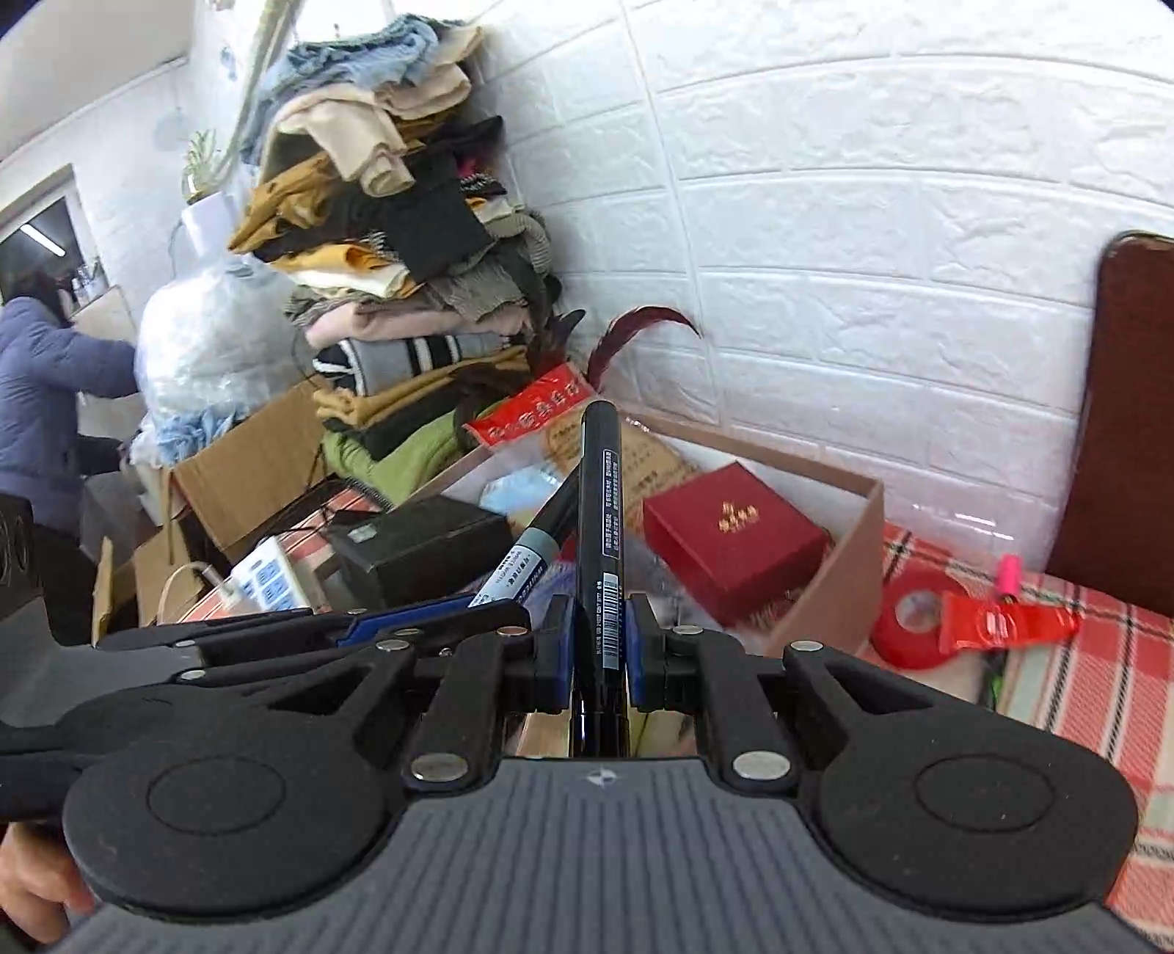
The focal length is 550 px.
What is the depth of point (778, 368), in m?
0.439
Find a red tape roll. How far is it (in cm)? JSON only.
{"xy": [907, 630], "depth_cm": 30.8}
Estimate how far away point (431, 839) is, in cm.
4.4
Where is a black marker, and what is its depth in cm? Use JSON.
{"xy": [601, 690], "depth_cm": 11.8}
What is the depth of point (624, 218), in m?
0.455
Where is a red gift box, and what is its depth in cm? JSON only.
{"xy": [735, 544], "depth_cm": 27.4}
